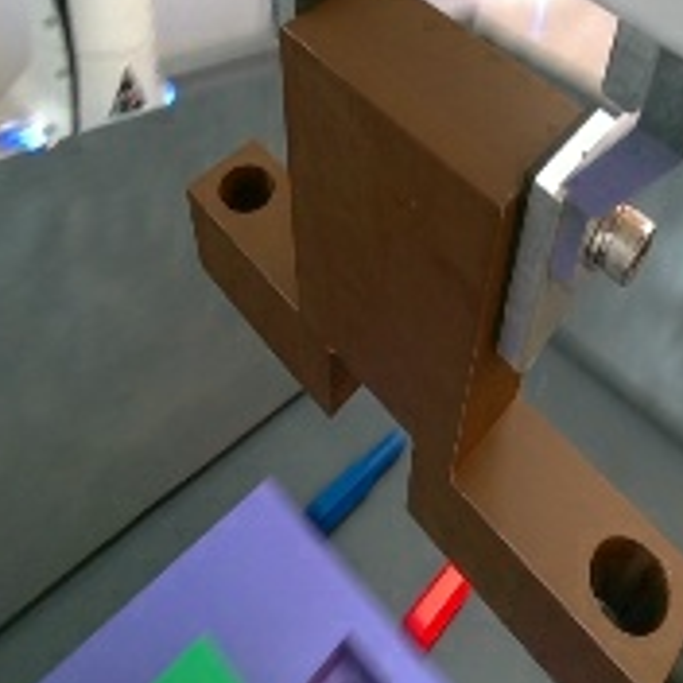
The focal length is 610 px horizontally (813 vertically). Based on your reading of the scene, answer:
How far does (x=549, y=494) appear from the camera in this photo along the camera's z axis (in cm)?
16.1

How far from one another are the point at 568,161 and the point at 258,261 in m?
0.119

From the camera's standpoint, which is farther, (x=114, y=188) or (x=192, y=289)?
(x=192, y=289)

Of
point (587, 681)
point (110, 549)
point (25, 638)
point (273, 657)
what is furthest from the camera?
point (110, 549)

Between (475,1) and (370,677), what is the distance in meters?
0.643

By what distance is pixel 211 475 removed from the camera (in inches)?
19.18

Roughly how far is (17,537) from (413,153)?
1.241 ft

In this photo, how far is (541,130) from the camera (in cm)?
11.6

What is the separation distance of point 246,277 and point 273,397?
317 millimetres

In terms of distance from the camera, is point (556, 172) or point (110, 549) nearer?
point (556, 172)

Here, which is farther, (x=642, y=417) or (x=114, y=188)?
(x=642, y=417)

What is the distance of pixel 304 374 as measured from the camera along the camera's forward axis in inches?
8.21

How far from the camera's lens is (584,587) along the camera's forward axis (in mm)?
148

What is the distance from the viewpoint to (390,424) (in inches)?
21.32

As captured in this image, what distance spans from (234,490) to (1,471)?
6.26 inches

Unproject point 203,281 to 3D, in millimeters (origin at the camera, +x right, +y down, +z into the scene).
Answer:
(-109, -36, 490)

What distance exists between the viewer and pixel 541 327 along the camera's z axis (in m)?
0.127

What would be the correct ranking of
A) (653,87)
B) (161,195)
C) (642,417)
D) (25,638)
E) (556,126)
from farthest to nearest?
1. (642,417)
2. (161,195)
3. (25,638)
4. (556,126)
5. (653,87)

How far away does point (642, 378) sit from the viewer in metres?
0.591

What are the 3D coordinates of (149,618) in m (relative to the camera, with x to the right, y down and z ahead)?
(-0.110, 0.119, 0.354)

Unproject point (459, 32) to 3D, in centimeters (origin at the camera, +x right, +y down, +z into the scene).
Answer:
(2.6, -5.2, 13.4)

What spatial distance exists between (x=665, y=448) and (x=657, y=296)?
116 mm

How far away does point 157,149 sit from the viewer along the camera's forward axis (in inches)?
18.48
